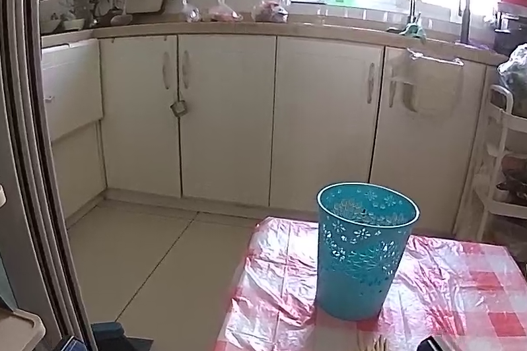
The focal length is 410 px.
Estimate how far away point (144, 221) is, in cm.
163.1
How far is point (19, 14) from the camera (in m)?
0.346
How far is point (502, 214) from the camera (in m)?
1.111
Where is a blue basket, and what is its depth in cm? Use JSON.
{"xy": [352, 274], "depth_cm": 49.7}
